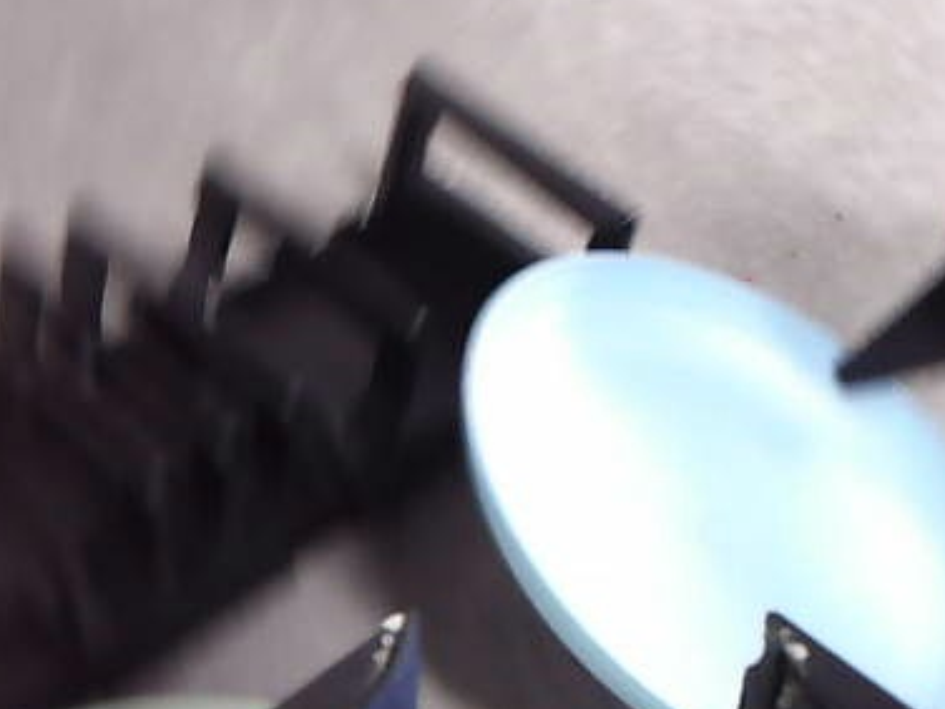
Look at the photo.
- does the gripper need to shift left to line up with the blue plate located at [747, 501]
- no
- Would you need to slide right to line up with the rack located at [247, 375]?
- no
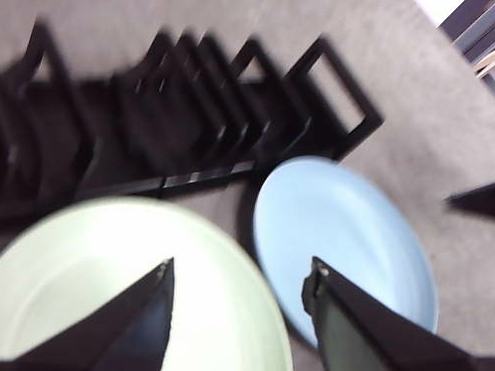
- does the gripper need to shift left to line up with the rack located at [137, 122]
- yes
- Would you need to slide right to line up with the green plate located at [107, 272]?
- no
